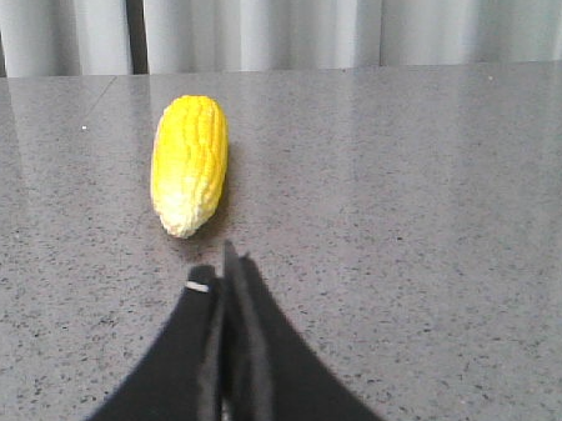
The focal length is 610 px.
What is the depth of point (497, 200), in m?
0.388
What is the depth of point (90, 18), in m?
0.734
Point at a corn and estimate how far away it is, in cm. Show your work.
Location: (189, 164)
Edge pixels: (151, 164), (226, 168)
Span in pixels = sqrt((226 - 151)^2 + (168 - 164)^2) = 75 px
Actual span ≈ 4.6 cm
Depth = focal length * actual span / span in pixels = 610 * 4.6 / 75 = 37.4 cm
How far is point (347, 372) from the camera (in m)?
0.248
